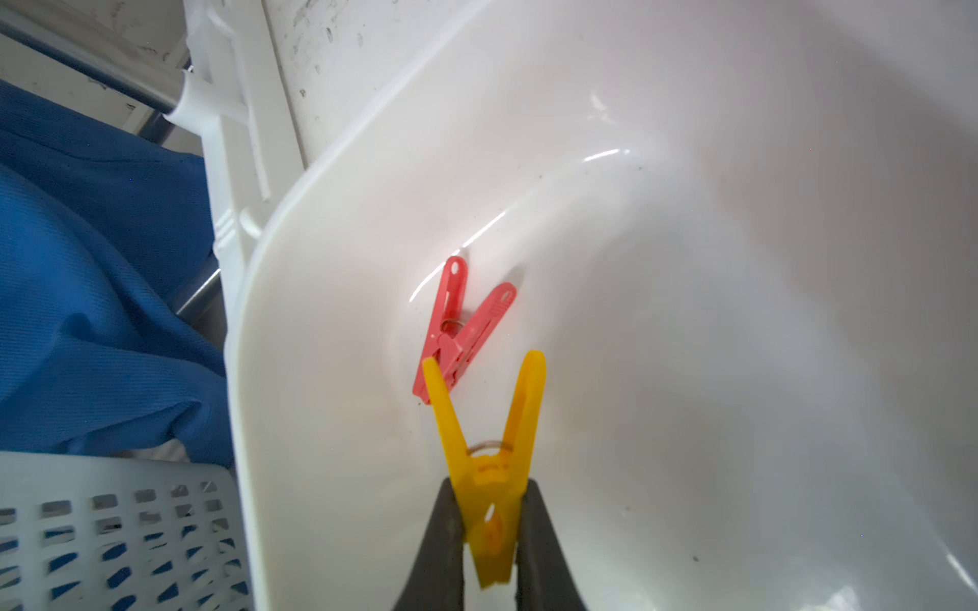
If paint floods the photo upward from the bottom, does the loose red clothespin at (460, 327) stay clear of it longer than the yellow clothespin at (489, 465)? yes
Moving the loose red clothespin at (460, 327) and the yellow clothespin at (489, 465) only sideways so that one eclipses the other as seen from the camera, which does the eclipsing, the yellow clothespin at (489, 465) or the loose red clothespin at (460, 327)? the yellow clothespin
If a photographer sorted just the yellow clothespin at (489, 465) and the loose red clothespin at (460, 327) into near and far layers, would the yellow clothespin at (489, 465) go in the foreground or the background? the foreground
